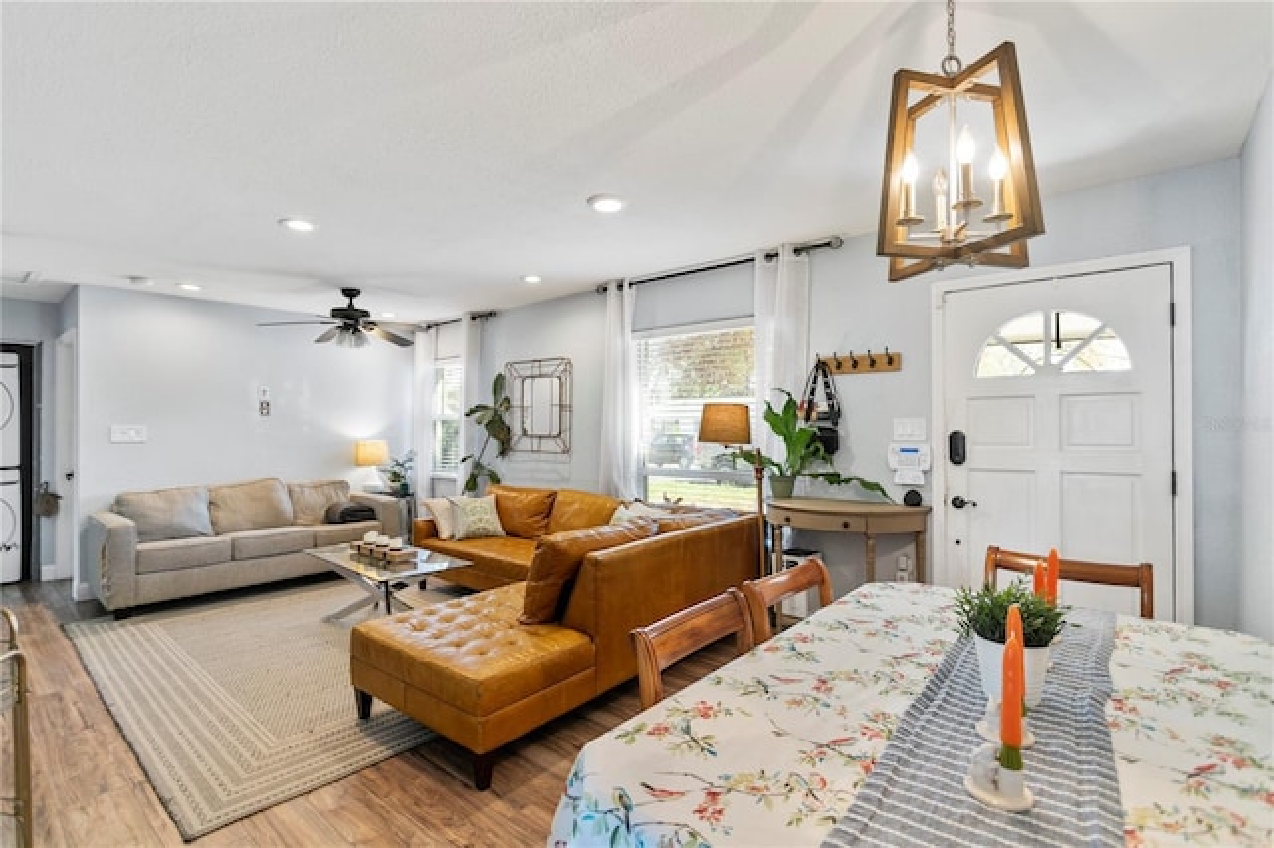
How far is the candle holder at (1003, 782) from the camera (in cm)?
88.6
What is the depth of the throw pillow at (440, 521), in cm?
488.9
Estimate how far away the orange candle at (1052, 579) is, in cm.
138.4
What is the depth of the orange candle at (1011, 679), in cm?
88.5
